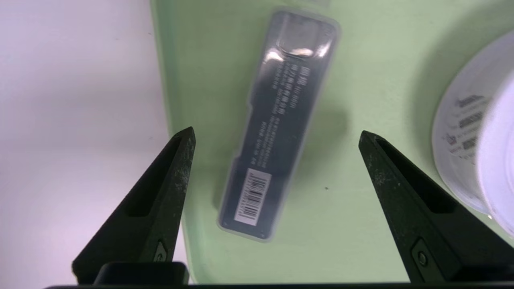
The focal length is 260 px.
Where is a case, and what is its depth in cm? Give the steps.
Pixel: (281, 124)
Edges: (249, 115), (305, 132)
Span in the image = √((305 − 249)² + (132 − 115)²) = 59 px
True span ≈ 3.2 cm
Distance from the camera = focal length × true span ÷ span in the image = 260 × 3.2 ÷ 59 = 14.1 cm
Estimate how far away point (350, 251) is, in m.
0.163
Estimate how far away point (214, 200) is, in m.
0.166
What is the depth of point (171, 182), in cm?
9.0
